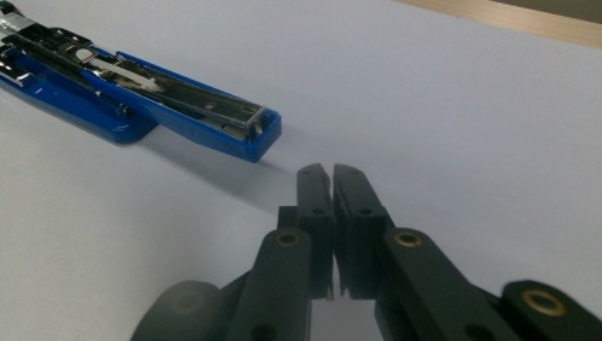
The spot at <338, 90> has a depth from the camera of 8 inches.
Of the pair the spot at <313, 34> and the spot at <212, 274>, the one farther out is the spot at <313, 34>.
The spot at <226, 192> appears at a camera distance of 6 inches.
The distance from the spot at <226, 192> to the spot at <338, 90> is 4 inches.
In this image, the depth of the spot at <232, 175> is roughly 6 inches.
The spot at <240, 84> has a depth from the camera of 8 inches.
